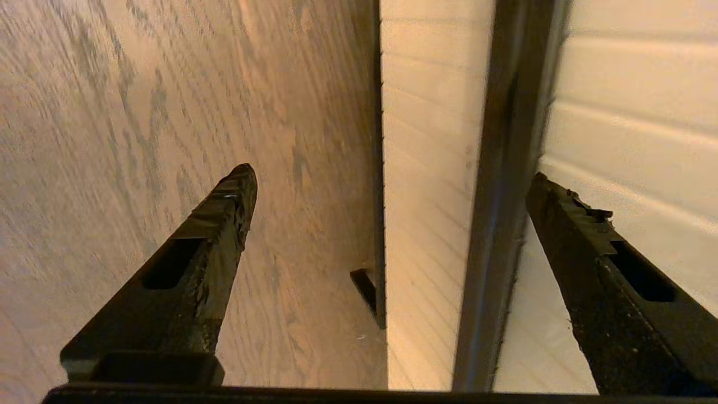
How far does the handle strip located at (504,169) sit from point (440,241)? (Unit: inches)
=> 3.9 in
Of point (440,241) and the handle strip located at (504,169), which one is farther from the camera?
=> point (440,241)
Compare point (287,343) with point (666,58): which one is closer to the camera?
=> point (666,58)
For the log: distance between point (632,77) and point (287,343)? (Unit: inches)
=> 19.8 in
